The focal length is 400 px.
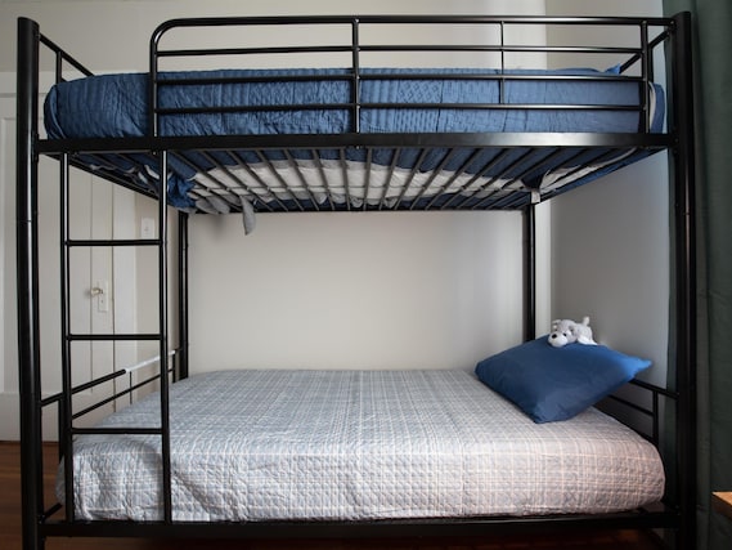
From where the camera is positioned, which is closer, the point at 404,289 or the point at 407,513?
the point at 407,513

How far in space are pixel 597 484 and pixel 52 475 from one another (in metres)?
2.73

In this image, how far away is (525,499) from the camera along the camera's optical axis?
4.44 ft

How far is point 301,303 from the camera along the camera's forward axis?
8.69ft

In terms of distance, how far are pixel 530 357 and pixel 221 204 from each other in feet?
5.95

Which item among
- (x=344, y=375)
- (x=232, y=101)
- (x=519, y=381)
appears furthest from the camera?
(x=344, y=375)

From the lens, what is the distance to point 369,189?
2.08 meters

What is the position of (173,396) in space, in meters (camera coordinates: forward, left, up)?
(1.98, 0.94, -0.59)

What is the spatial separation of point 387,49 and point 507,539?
2016mm

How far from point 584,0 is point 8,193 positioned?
3.80 metres

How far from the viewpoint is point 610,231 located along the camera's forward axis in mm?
2075

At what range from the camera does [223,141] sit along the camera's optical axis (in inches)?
53.0

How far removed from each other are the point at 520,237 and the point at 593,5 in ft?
4.44

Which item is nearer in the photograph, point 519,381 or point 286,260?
point 519,381

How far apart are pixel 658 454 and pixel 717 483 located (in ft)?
0.59

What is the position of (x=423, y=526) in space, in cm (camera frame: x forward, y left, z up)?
(134, -19, -84)

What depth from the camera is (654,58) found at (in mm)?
1720

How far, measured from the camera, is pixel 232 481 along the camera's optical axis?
1353 millimetres

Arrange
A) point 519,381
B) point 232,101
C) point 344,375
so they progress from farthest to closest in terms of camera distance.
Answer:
point 344,375 → point 519,381 → point 232,101

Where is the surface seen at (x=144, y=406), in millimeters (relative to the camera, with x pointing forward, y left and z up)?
(1789, 976, -579)

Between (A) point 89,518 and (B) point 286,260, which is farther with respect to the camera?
(B) point 286,260

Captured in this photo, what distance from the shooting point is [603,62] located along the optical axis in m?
2.17

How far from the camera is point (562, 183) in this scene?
2.07 meters
